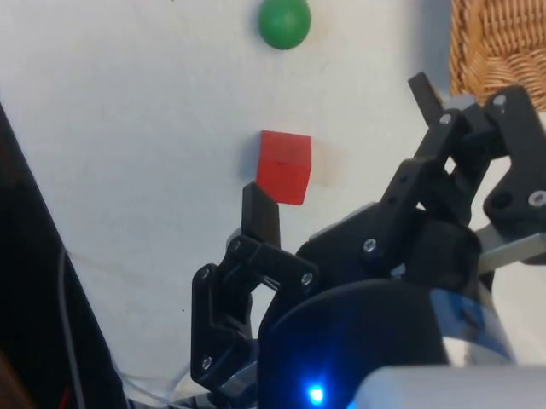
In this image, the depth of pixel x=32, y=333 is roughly 1191 mm.
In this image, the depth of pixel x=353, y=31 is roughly 441 mm.
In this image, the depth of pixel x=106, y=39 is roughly 454 mm.
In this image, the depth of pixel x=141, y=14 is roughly 439 mm.
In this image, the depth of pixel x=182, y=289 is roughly 665 mm.
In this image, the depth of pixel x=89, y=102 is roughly 495 mm.
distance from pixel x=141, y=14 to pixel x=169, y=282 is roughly 336 mm
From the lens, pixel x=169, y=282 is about 658 mm away.
